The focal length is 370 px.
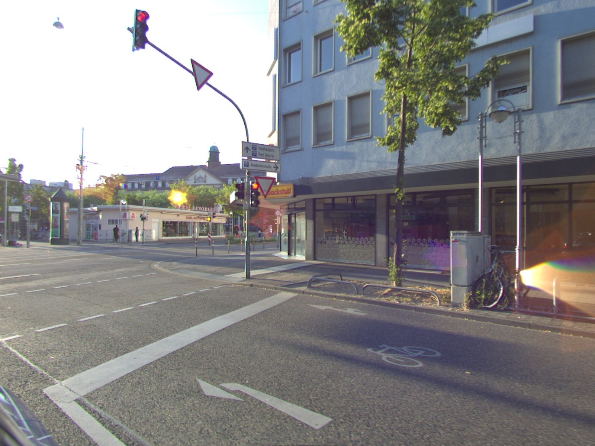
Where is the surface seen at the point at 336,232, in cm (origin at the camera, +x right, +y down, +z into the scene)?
(278, 62, 2620)

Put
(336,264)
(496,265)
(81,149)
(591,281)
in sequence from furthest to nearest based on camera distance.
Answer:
(81,149) > (336,264) > (591,281) > (496,265)

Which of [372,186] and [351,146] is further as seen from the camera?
[351,146]

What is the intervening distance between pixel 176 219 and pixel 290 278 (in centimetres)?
4123

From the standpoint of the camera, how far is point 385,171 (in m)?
13.8

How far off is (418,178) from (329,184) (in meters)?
3.37

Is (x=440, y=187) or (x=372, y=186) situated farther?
(x=372, y=186)

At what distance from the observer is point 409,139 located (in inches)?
411

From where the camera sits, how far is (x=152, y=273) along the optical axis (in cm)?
1369

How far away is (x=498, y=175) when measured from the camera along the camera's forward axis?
9666 millimetres

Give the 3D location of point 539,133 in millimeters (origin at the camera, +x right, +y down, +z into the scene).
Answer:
(6989, -2497, 10501)

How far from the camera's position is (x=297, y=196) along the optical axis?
14.5 meters

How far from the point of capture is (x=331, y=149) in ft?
50.8

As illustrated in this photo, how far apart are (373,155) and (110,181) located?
2106 inches

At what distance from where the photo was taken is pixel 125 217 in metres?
40.5

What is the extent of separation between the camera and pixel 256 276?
41.4 ft

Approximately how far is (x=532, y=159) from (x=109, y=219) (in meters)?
42.4

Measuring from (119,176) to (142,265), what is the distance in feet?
165

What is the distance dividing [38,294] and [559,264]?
13.4 meters

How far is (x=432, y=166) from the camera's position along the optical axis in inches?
496

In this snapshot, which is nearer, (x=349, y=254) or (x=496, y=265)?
(x=496, y=265)

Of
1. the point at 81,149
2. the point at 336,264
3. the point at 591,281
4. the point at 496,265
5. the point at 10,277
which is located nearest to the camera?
the point at 496,265

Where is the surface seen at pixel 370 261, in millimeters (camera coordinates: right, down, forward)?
(2847, 1454, 14277)
